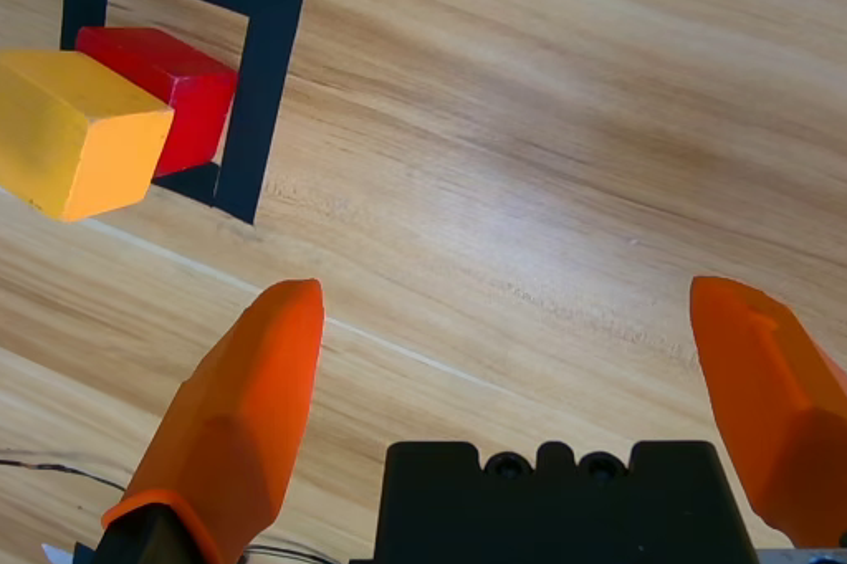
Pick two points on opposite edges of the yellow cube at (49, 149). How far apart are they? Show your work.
Actual span ≈ 5.2 cm
Opposite edges: (23, 198), (98, 62)
Apparent span = √((98 - 23)² + (198 - 62)²) = 155 px
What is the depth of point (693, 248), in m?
0.24
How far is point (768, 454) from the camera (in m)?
0.11
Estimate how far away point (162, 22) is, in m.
0.26
